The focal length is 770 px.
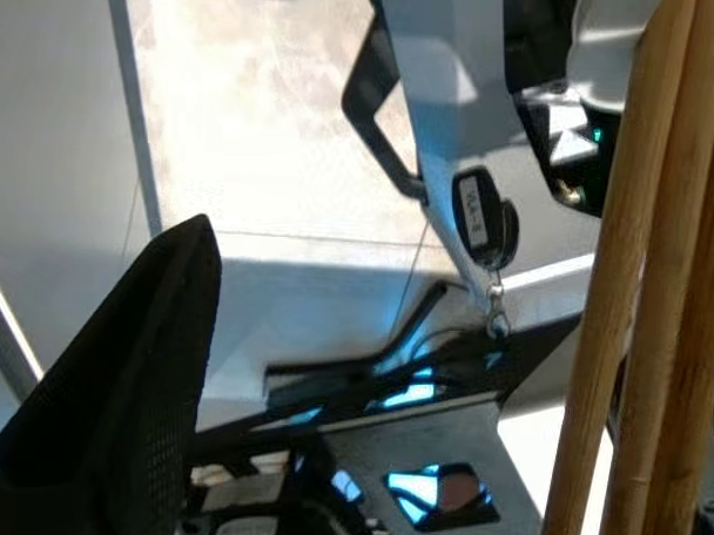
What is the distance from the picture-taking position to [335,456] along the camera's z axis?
1.519 feet

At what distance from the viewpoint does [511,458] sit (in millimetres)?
436

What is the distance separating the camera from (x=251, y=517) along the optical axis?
449 millimetres

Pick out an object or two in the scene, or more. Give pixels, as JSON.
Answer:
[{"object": "light-wood chopsticks", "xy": [685, 288]}]

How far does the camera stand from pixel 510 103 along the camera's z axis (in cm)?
62.4
